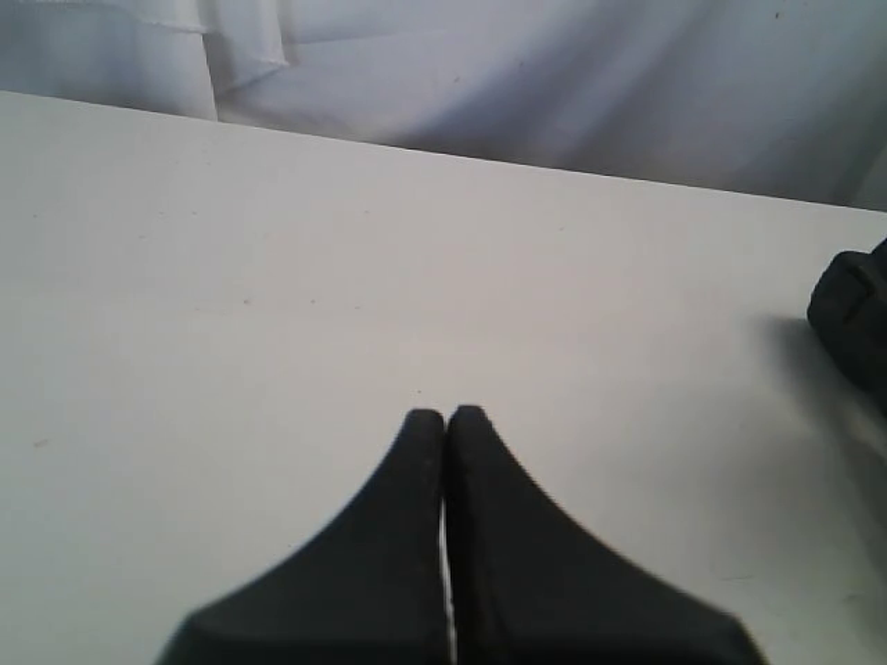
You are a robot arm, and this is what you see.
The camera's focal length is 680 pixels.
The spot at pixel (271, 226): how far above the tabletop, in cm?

0.0 centimeters

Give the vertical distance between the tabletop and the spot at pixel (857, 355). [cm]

2.7 centimeters

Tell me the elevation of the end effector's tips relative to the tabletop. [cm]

17.3 centimeters

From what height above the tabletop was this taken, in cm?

26.7 centimeters

